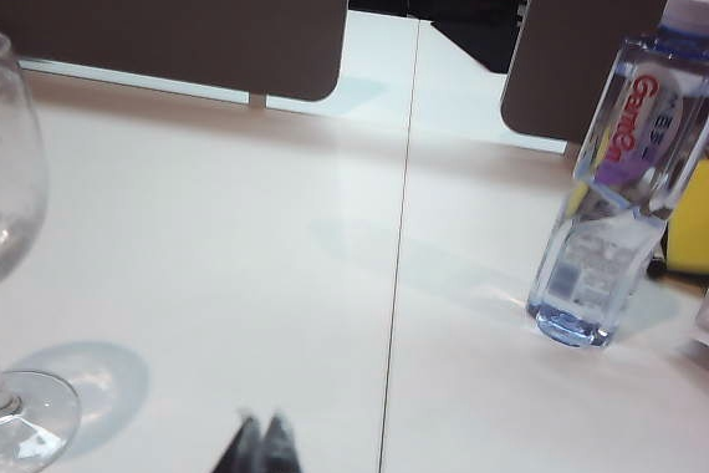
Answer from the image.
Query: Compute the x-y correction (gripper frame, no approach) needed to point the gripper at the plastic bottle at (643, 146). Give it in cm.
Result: Move 18.8 cm right and 5.7 cm down.
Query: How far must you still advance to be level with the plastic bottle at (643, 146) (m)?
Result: I'd say 0.234 m.
